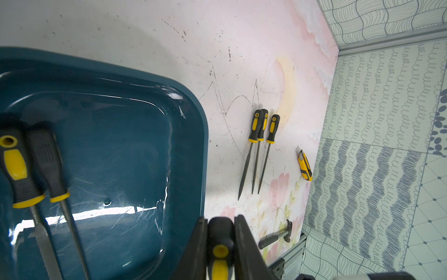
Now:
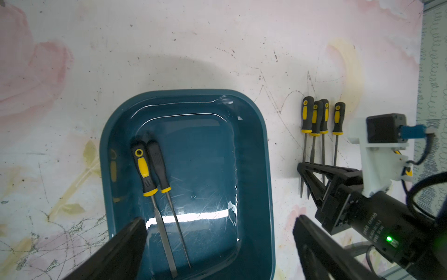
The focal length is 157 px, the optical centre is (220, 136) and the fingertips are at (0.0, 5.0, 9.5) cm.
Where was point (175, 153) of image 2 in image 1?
[83, 145]
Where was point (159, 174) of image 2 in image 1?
[48, 175]
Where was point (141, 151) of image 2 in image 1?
[14, 140]
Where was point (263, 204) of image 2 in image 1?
[194, 210]
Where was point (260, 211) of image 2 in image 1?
[190, 220]
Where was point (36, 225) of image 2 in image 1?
out of view
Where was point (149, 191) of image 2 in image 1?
[26, 201]
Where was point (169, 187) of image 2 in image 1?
[67, 194]
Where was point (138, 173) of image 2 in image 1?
[5, 173]
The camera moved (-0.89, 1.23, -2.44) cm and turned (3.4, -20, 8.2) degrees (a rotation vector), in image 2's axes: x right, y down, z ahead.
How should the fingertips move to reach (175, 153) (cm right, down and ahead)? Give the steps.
In image 1: (83, 145)
Lens distortion: small
Corrected for the turn = (83, 145) rotated by (-3.4, 20, -8.2) degrees = (161, 164)
Parallax in x = 161 − 175 = -14 px
Pixels from centre = 161 − 220 = -59 px
Depth = (focal length × move right − pixels from centre × move ahead) / parallax = (157 × (-0.89) − (-59) × (-2.44)) / (-14) = (-139.73 − 143.96) / (-14) = -283.69 / (-14) = 20.3 cm
Right of the camera = (x − centre x) × depth / focal length = (175 − 220) × 20.3 / 157 = -5.8 cm
Down from the camera = (y − centre y) × depth / focal length = (153 − 136) × 20.3 / 157 = 2.2 cm
From the fingertips = (right, down, depth) − fingertips = (-5.8, 2.2, 20.3) − (0.0, 5.0, 9.5) = (-5.8, -2.8, 10.8) cm
Would the fingertips close on that exact spot? no
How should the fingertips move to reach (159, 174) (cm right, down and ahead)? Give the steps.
In image 1: (48, 175)
Lens distortion: small
Corrected for the turn = (48, 175) rotated by (-3.4, 20, -8.2) degrees = (142, 190)
Parallax in x = 142 − 159 = -17 px
Pixels from centre = 142 − 220 = -78 px
Depth = (focal length × move right − pixels from centre × move ahead) / parallax = (157 × (-0.89) − (-78) × (-2.44)) / (-17) = (-139.73 − 190.32) / (-17) = -330.05 / (-17) = 19.4 cm
Right of the camera ≈ -7.5 cm
Down from the camera ≈ 4.4 cm
From the fingertips = (right, down, depth) − fingertips = (-7.5, 4.4, 19.4) − (0.0, 5.0, 9.5) = (-7.5, -0.6, 9.9) cm
Would the fingertips close on that exact spot? no
